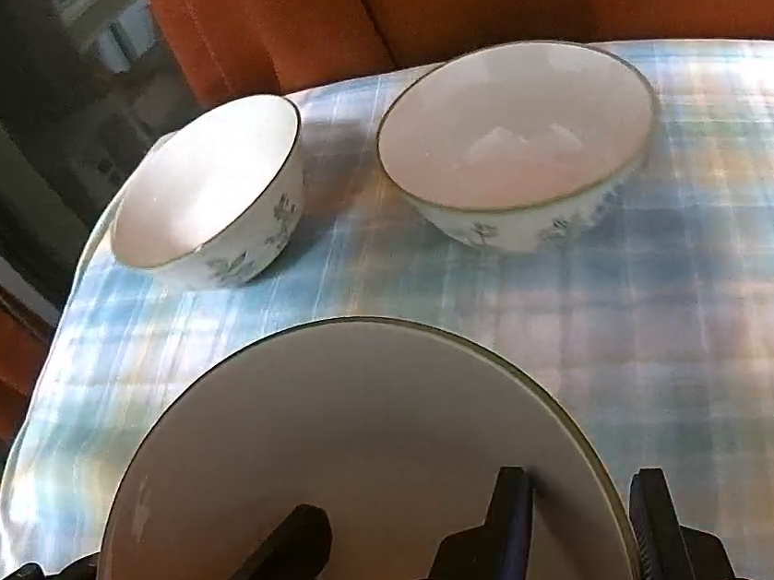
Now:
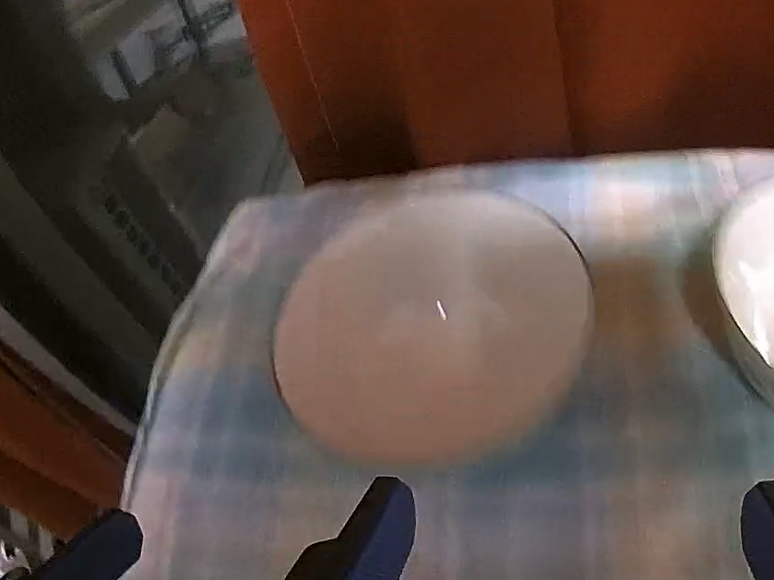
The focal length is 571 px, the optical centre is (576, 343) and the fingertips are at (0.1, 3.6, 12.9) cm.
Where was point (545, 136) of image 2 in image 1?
[364, 60]
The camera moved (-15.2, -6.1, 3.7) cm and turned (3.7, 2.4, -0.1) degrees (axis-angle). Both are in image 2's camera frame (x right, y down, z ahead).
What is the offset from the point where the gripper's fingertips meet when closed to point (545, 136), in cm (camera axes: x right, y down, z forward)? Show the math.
Same point in image 1: (364, 60)
Lens distortion: too large to triangulate
Depth ≈ 33.6 cm
Right of the camera ≈ -1.9 cm
Down from the camera ≈ -12.8 cm
Offset = (right, down, depth) − fingertips = (-1.9, -12.8, 33.6) − (0.1, 3.6, 12.9) = (-2.0, -16.4, 20.7) cm
Between the fingers? no
